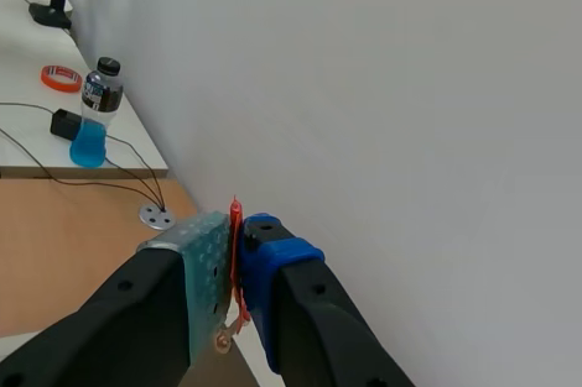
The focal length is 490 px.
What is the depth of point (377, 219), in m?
0.693
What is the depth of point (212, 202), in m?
1.006
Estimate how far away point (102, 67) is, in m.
0.879
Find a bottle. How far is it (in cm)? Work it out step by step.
Position in the image: (100, 94)
Edges: (81, 108), (112, 116)
Apparent span = sqrt((112 - 81)**2 + (116 - 108)**2) = 32 px
Real span ~ 6.0 cm
Distance = focal length * real span / apparent span = 490 * 6.0 / 32 = 91.9 cm
